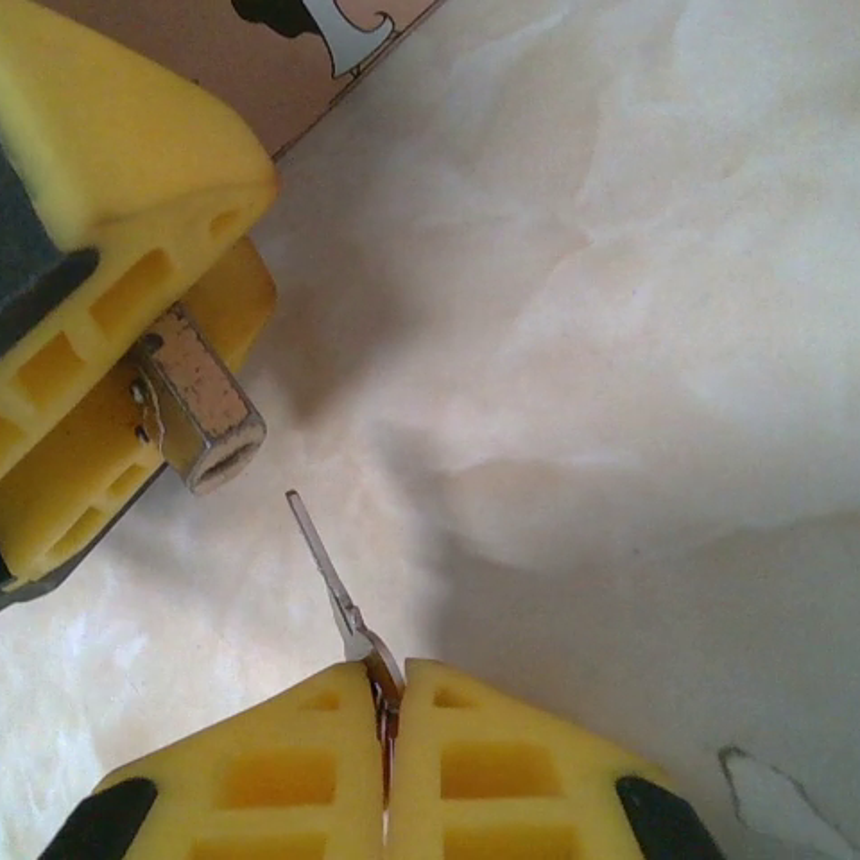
Question: What is the real-world size of the padlock seen at (203,416) at its longest, in inches? Return JSON.
Answer: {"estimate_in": 0.9}

Question: Along the viewing direction, how far away is the padlock seen at (203,416), in inches? Return JSON.
Answer: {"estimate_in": 3.4}

Question: Would you mind estimating how wide the padlock seen at (203,416) is, in inches? Return JSON.
Answer: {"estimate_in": 0.5}

Question: What's the depth to the pink tin seen at (285,72), in inches? Return JSON.
Answer: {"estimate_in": 4.8}

Question: How far off is the key seen at (326,565) from whoever took this picture, in inches? Return JSON.
Answer: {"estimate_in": 4.5}

